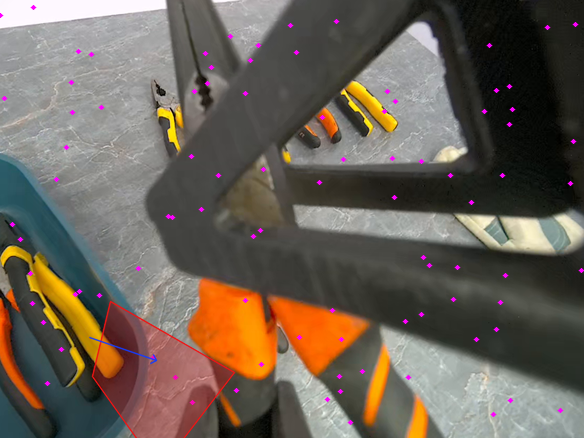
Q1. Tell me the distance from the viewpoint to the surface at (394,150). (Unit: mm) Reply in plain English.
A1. From the lens, the surface at (394,150) is about 495mm away.

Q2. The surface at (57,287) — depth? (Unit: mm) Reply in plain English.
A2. The surface at (57,287) lies at roughly 256mm from the camera.

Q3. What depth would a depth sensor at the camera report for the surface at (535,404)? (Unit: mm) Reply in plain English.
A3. The surface at (535,404) appears at a camera distance of 359mm.

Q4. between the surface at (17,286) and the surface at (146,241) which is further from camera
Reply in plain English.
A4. Of the pair the surface at (17,286) and the surface at (146,241), the one farther out is the surface at (146,241).

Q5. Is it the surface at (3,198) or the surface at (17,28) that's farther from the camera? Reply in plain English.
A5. In terms of distance to the camera, between the surface at (3,198) and the surface at (17,28) the larger belongs to the surface at (17,28).

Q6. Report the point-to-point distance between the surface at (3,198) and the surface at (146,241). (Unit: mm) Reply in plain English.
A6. The direct distance between the surface at (3,198) and the surface at (146,241) works out to 132mm.

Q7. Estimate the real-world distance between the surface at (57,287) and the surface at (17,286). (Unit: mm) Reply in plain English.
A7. Straight-line distance, the surface at (57,287) to the surface at (17,286): 28mm.

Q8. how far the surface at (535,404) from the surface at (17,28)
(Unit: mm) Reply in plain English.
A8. The surface at (535,404) and the surface at (17,28) are 717mm apart.

